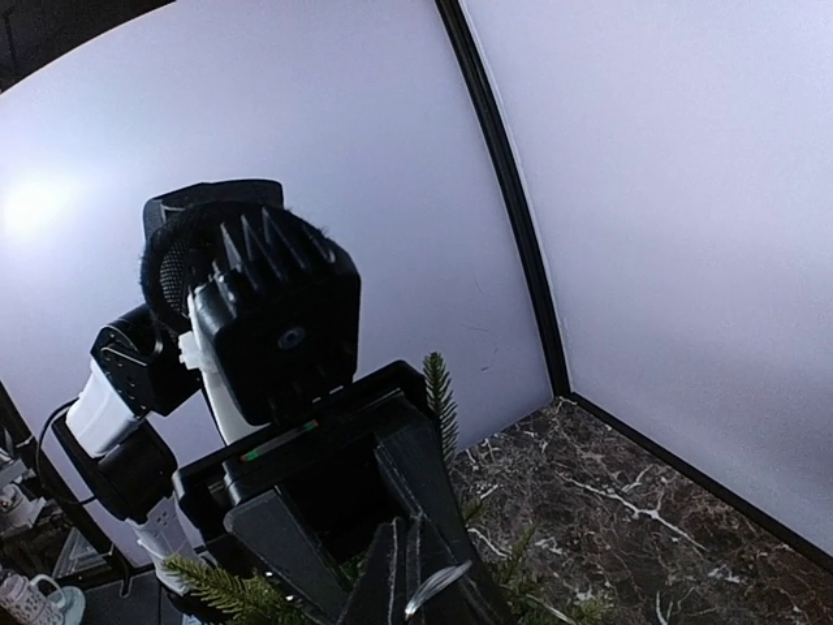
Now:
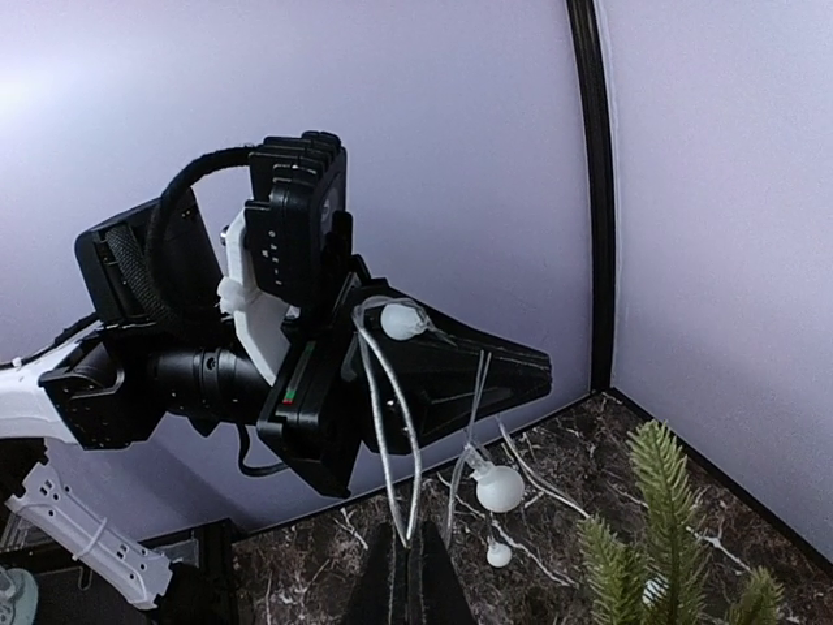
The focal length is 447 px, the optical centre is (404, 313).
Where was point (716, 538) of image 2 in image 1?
[654, 510]
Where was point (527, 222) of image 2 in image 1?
[456, 258]
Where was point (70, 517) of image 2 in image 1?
moved
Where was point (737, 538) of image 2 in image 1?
[676, 508]
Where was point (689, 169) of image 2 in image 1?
[576, 188]
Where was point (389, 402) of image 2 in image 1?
moved
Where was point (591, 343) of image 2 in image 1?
[544, 354]
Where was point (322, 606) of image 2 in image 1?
hidden
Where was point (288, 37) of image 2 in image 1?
[238, 147]
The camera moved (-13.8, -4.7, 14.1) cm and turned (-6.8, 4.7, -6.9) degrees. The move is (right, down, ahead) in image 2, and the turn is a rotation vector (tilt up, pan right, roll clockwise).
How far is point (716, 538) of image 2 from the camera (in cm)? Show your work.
Same point in image 1: (654, 510)
Lens distortion: too large to triangulate
Depth by eye ~ 44.2 cm
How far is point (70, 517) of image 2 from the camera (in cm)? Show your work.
Same point in image 1: it moved, so can't triangulate
Depth by eye ~ 33.4 cm
